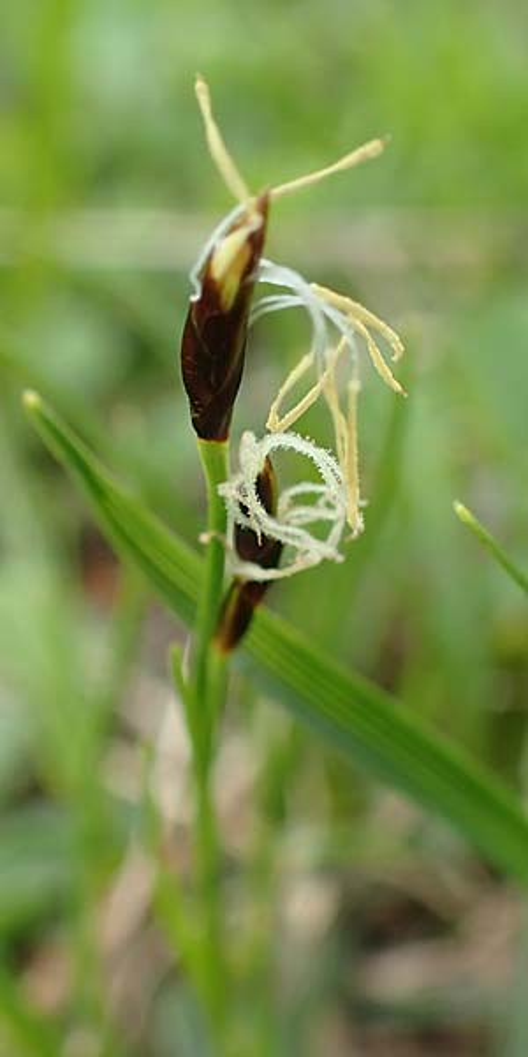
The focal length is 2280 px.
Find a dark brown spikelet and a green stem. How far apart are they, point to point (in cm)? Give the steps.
Dark brown spikelet: pixel (222, 323), depth ≈ 8.8 cm
Green stem: pixel (201, 737), depth ≈ 10.5 cm
Offset in the image plane ≈ 1.8 cm
Depth offset = 10.5 - 8.8 = 1.7 cm
Distance = sqrt(offset in the image plane^2 + depth offset^2) = sqrt(1.8^2 + 1.7^2) = 2.5 cm
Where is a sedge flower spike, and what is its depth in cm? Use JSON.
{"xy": [330, 369], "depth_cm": 8.7}
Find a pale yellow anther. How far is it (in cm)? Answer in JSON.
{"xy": [345, 436], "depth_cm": 8.8}
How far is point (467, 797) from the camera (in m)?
0.109
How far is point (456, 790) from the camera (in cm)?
10.9
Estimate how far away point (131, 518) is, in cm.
10.3
